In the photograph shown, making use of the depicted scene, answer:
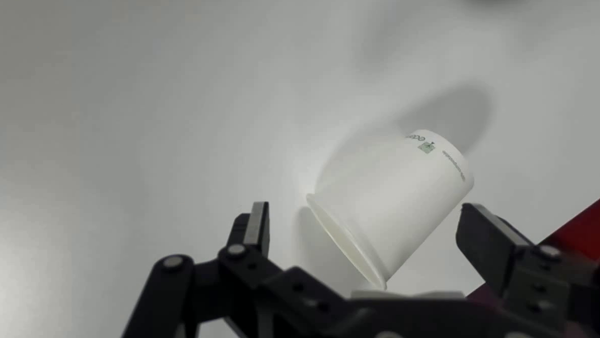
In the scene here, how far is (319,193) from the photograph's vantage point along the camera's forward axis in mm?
219

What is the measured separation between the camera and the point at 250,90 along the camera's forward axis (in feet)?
0.745

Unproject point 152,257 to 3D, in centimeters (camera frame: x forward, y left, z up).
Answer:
(24.7, 10.6, -6.4)

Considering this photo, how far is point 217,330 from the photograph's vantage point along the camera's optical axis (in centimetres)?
27.7

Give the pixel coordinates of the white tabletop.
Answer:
(151, 116)

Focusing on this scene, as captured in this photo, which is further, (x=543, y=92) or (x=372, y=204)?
(x=543, y=92)

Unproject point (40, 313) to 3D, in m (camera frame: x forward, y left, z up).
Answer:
(0.241, 0.183, -0.102)

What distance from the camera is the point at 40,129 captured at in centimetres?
20.8

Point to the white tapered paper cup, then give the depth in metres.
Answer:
(398, 198), 0.205 metres

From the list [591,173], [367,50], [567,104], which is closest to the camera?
[367,50]

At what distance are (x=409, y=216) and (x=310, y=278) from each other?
128 millimetres

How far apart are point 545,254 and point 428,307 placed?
0.175ft

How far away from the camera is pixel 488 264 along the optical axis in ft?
0.445

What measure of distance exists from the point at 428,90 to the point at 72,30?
0.231m

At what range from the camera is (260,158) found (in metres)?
0.242

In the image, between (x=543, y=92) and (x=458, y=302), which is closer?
(x=458, y=302)

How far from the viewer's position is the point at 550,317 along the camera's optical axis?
0.080 m

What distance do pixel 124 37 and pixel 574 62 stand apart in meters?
0.322

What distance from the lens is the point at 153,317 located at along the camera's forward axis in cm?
8.3
